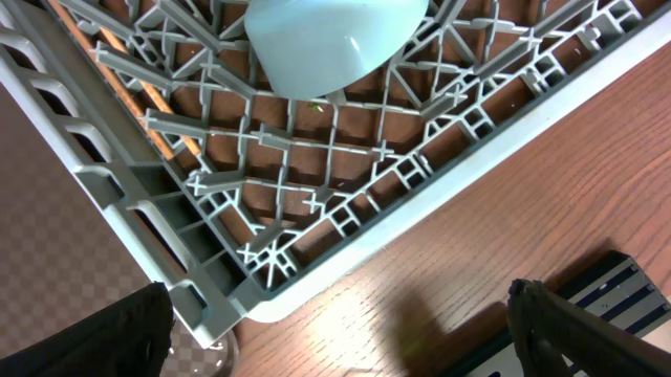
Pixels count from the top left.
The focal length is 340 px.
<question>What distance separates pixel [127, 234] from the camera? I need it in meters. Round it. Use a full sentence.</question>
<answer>In camera coordinates, pixel [127, 234] has a depth of 0.21 meters.</answer>
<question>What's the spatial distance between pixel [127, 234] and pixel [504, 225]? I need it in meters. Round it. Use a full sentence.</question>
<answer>distance from pixel [127, 234] to pixel [504, 225] is roughly 0.29 meters</answer>
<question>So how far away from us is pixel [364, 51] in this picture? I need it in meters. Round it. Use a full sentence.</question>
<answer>Pixel [364, 51] sits 0.19 meters from the camera.</answer>
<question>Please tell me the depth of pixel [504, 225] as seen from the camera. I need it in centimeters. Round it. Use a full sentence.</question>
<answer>Seen from the camera, pixel [504, 225] lies at a depth of 29 centimeters.</answer>
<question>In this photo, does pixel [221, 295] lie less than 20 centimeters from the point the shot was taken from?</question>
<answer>Nope.</answer>
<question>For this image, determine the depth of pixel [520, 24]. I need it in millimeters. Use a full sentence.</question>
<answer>Looking through the camera, pixel [520, 24] is about 271 millimeters away.</answer>
